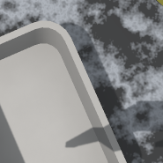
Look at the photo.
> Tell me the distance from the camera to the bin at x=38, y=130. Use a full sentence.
The distance from the camera to the bin at x=38, y=130 is 27.0 cm.
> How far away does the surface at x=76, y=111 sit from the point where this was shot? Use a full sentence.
The estimated depth of the surface at x=76, y=111 from the camera is 27.8 cm.
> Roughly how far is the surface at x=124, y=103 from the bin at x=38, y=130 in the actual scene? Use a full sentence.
The vector from the surface at x=124, y=103 to the bin at x=38, y=130 has a length of 9.0 cm.
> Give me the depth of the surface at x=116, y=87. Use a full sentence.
The surface at x=116, y=87 lies at roughly 29.1 cm from the camera.
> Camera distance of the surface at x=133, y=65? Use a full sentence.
The distance from the camera to the surface at x=133, y=65 is 29.6 cm.
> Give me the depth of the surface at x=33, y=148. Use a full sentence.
The estimated depth of the surface at x=33, y=148 from the camera is 26.7 cm.
